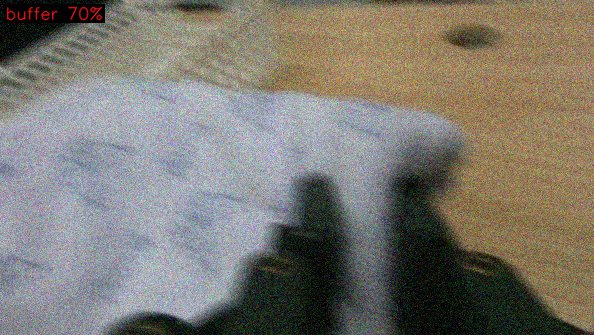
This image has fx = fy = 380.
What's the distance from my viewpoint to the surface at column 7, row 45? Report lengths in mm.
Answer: 1025
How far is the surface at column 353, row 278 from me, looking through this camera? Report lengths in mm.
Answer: 83
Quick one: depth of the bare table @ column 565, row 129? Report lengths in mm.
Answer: 249
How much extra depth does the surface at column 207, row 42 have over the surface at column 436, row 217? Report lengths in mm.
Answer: 223
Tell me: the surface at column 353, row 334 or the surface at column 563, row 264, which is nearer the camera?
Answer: surface at column 353, row 334
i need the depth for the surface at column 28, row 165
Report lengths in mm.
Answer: 143
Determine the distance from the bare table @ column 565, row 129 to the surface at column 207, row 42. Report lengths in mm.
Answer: 269
